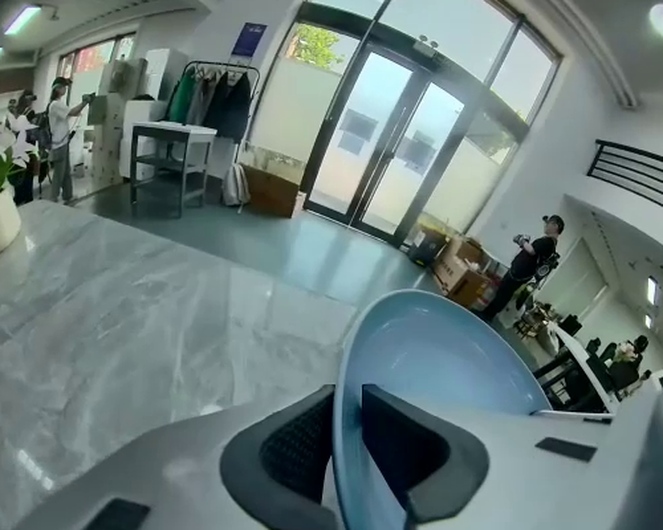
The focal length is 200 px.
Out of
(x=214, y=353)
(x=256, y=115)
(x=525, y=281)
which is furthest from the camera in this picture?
(x=256, y=115)

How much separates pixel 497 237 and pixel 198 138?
12.697 ft

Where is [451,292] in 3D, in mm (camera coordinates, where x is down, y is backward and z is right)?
(318, -2248, 1504)

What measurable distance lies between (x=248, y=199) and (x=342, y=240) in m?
1.234

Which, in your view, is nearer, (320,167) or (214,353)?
(214,353)

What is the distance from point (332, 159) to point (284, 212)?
3.181 ft

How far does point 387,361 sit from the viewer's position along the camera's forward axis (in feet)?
0.420

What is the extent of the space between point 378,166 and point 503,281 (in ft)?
7.423

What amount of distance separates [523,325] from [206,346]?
508.0 cm

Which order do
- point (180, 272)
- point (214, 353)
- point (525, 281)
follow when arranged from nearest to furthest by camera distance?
point (214, 353) < point (180, 272) < point (525, 281)

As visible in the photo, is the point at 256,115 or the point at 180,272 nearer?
the point at 180,272

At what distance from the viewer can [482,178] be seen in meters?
2.472

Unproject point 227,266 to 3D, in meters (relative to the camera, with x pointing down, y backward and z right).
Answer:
(0.001, -0.252, -0.137)

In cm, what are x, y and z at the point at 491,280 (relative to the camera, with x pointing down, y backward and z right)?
(15.4, -216.9, 208.3)

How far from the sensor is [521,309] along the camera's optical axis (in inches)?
85.77

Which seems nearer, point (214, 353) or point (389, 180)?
point (214, 353)

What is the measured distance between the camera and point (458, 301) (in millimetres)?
2288

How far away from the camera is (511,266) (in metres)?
2.027

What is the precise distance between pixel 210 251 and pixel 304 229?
1124mm

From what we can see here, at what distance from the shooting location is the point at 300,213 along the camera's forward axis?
8.694 ft

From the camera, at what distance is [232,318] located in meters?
0.191

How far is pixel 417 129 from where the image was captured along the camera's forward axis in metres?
2.282

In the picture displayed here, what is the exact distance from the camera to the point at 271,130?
2.392 metres
